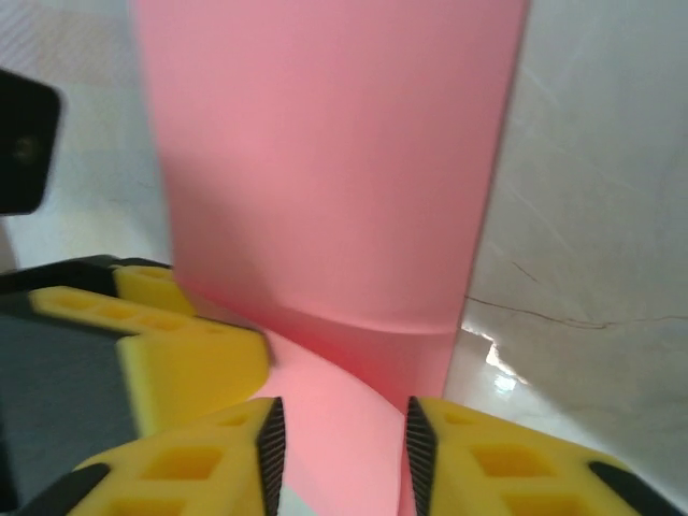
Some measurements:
In the approach direction, what's the distance between the fingertips and the pink sheet seen at x=328, y=129? Round it. Answer: about 0.06 m
Are the gripper and the pink sheet seen at x=328, y=129 aligned to within 0.04 m? Answer: no
